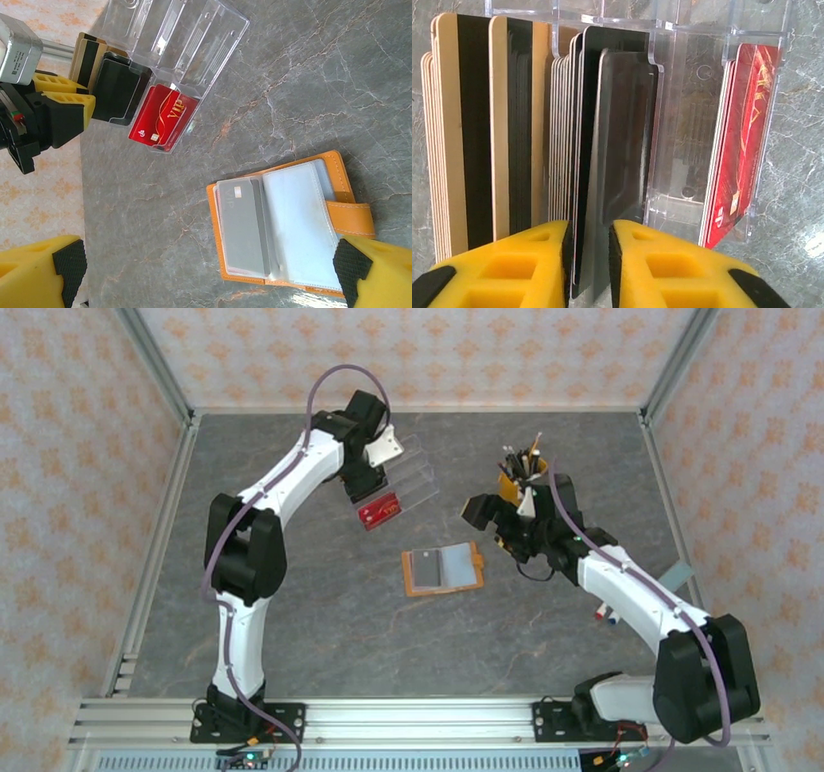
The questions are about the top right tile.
TCP approach offset of the dark card near column 614, row 165:
0.013 meters
the dark card near column 614, row 165 left-right offset relative to the gripper:
right: 0.007 meters
Wrist image vertical direction from the gripper's centerline for the dark card near column 614, row 165:
up
